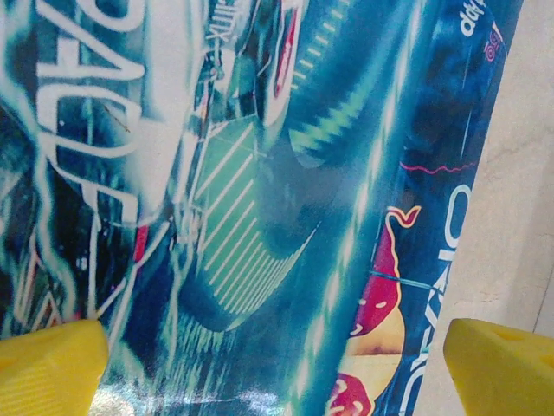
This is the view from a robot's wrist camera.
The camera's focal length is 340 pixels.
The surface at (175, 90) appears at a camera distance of 3.7 inches.
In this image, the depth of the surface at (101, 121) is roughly 3.4 inches.
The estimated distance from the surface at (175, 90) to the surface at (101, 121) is 0.8 inches.
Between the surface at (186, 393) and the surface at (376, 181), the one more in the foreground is the surface at (186, 393).
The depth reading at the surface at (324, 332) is 5.1 inches.
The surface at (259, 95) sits 4.1 inches from the camera.
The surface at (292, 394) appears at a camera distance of 5.0 inches.
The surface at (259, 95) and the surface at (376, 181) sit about 2.2 inches from each other.
